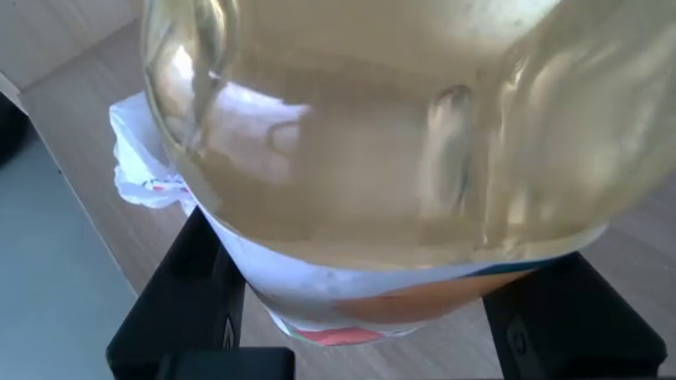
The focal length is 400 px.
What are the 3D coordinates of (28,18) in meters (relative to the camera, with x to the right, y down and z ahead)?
(-0.476, -0.264, 0.576)

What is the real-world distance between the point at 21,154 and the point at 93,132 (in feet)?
4.78

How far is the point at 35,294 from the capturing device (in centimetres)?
123.5

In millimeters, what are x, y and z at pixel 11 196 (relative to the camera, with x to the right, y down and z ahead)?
(-1278, 27, 1483)

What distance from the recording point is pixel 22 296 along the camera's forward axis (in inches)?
48.75

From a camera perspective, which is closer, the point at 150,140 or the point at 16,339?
the point at 150,140

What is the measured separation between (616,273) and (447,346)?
157 mm

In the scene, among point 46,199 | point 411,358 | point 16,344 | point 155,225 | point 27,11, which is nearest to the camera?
point 411,358

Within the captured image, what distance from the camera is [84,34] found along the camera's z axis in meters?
0.64

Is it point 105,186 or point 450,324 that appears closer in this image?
point 450,324

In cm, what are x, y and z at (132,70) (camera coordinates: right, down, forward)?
(-32.5, -19.0, 60.5)

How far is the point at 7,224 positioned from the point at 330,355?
5.308ft

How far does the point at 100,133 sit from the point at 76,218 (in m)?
1.05

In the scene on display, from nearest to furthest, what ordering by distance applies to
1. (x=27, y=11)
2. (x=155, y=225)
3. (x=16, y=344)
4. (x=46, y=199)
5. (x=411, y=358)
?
(x=411, y=358)
(x=155, y=225)
(x=27, y=11)
(x=16, y=344)
(x=46, y=199)

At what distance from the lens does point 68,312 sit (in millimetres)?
1189

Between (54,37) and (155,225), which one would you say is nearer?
(155,225)

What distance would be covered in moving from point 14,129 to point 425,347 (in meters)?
1.91

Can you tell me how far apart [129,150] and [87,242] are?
1.14 metres

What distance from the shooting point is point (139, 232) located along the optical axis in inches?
17.26

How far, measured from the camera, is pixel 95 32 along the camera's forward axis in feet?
2.13

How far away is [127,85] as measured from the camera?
586mm

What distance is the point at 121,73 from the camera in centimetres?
60.6

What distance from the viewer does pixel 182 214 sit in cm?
44.0
